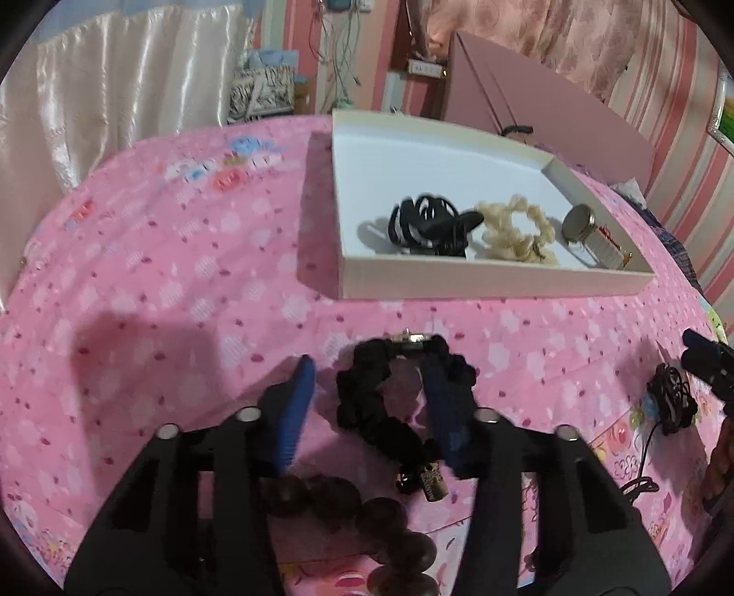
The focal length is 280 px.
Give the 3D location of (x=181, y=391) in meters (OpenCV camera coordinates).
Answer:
(-0.085, 0.046, 0.104)

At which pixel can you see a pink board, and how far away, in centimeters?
(528,115), 98.8 centimeters

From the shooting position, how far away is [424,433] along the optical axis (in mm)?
111

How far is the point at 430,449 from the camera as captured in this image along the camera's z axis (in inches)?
3.77

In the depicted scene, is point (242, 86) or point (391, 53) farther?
point (391, 53)

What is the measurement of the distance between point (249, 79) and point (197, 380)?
2.591 feet

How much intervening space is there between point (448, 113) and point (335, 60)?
0.52m

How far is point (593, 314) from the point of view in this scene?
0.570 feet

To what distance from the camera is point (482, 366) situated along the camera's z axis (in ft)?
0.45

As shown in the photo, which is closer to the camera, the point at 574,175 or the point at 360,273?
the point at 360,273

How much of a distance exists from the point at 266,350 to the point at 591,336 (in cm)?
21.5

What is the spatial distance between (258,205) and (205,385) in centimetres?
13.4

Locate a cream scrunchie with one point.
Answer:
(514, 229)

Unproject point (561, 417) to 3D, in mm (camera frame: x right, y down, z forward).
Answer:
(108, 70, 119)

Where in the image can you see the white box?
[459, 280]

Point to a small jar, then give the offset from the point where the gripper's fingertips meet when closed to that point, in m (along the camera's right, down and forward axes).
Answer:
[592,234], offset (0.208, -0.088, 0.066)

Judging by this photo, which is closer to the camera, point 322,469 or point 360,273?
point 322,469

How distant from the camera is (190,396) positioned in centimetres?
10.4

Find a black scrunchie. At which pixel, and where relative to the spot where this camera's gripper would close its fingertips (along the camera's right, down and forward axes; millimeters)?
(367, 413), offset (0, 11, -29)

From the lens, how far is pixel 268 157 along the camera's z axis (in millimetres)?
238

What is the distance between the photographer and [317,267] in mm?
164

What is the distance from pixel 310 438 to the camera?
10.5 cm
